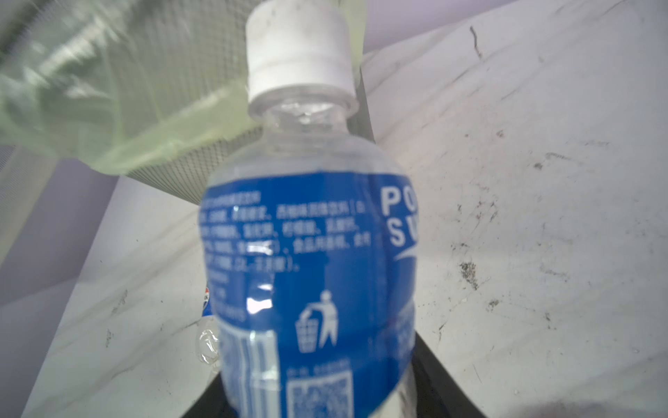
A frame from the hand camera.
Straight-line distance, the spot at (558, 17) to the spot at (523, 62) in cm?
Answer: It's about 8.2 centimeters.
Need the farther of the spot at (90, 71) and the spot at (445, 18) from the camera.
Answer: That would be the spot at (445, 18).
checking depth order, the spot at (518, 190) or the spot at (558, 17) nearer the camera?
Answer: That would be the spot at (518, 190).
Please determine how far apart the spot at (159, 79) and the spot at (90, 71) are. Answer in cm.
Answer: Best guess: 2.0 centimeters.
